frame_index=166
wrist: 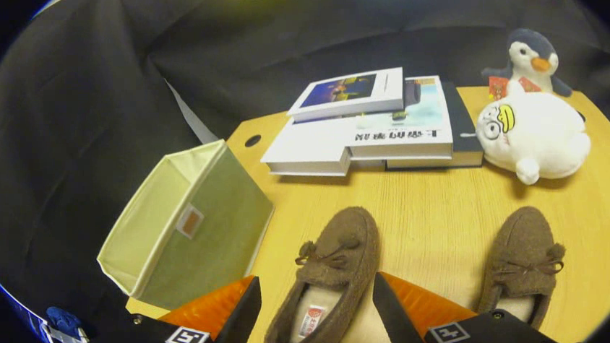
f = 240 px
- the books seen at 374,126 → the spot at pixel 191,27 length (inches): 31.4
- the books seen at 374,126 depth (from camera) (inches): 14.6
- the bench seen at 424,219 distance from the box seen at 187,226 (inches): 12.0
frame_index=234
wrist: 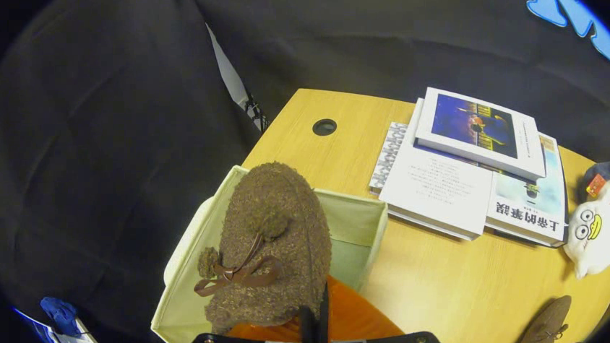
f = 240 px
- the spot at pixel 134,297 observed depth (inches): 24.2
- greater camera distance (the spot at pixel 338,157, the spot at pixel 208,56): spot at pixel 208,56
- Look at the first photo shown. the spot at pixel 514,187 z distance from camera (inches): 9.7
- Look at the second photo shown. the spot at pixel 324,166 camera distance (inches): 19.0
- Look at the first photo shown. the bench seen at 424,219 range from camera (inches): 11.3
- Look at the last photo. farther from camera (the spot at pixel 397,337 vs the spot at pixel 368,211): spot at pixel 368,211
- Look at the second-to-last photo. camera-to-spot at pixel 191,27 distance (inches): 25.2
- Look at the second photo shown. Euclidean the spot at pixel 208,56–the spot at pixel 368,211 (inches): 30.8
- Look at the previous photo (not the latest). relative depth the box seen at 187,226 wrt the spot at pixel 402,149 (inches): -2.8
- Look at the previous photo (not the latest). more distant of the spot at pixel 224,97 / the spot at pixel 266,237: spot at pixel 224,97
